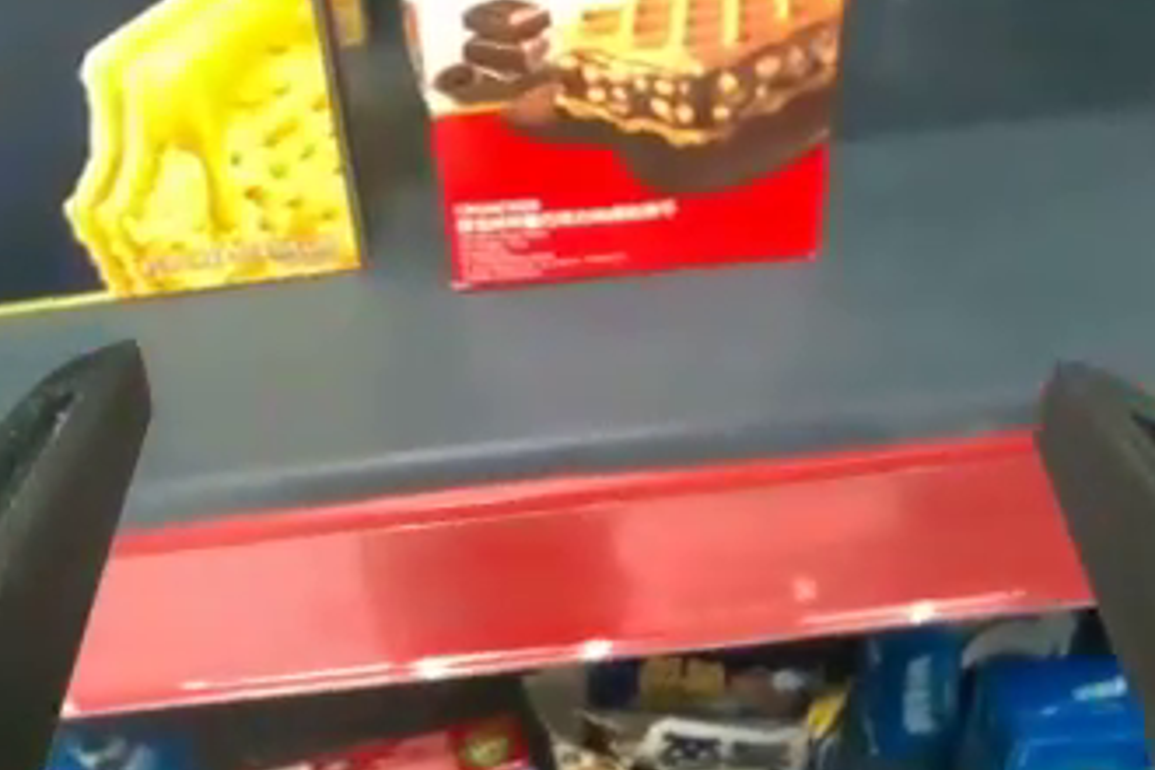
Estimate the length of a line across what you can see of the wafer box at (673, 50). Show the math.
True size ≈ 9.6 cm
Edges: (411, 50), (838, 50)
Size in pixels = 838 − 411 = 427 px
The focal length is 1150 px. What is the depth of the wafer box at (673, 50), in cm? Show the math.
Distance = focal length × true size ÷ size in pixels = 1150 × 9.6 ÷ 427 = 25.9 cm
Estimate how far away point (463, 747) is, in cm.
57.3
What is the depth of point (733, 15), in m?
0.252
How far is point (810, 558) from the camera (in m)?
0.250
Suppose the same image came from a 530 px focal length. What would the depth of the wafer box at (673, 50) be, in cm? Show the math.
Distance = focal length × true size ÷ size in pixels = 530 × 9.6 ÷ 427 = 11.9 cm
